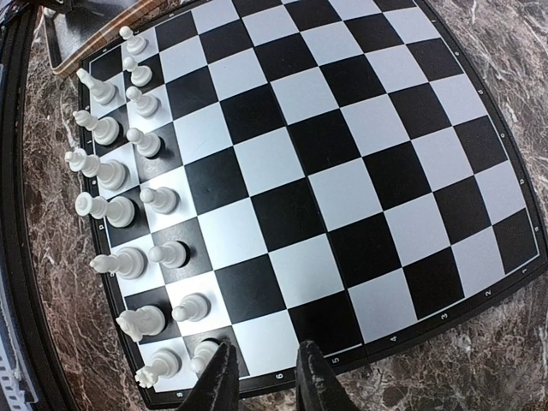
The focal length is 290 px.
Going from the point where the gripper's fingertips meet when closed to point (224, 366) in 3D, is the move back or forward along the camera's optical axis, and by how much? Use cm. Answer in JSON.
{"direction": "back", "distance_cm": 1.8}

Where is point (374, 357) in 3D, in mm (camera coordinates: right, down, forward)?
(58, 82, 136)

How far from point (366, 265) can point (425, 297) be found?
1.56 inches

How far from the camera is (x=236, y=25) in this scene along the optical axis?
0.178 meters

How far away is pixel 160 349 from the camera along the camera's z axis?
0.153 m

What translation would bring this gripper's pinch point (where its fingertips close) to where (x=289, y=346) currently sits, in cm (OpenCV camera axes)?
(1.2, 2.3, 5.0)

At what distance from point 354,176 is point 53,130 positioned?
0.825 ft

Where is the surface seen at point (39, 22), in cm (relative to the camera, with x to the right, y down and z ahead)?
(-29.6, -23.9, 25.2)

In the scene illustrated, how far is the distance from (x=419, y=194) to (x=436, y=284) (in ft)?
0.164

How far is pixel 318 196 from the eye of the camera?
0.153 metres

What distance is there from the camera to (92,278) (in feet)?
0.603

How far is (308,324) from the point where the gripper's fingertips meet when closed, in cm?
5.6

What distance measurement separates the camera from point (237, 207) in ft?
0.518

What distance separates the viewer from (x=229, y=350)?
8.5cm

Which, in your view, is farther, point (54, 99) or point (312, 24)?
point (54, 99)

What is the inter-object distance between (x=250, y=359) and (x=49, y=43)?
35.7 centimetres

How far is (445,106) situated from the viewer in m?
0.149

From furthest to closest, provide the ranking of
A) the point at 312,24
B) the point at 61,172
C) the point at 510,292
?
the point at 61,172, the point at 312,24, the point at 510,292

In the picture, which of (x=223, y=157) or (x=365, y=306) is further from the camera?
(x=223, y=157)

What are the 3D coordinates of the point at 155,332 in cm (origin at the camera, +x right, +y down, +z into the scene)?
(-6.3, 7.2, 14.9)

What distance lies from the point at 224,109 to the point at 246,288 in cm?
10.4

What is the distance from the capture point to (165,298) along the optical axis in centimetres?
15.7

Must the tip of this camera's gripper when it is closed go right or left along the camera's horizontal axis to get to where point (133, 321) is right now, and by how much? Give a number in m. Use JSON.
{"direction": "left", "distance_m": 0.068}

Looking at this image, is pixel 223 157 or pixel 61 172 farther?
pixel 61 172

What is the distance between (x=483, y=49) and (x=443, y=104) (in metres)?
0.093

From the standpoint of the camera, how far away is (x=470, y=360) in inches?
5.49

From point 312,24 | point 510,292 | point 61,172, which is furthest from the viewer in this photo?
point 61,172
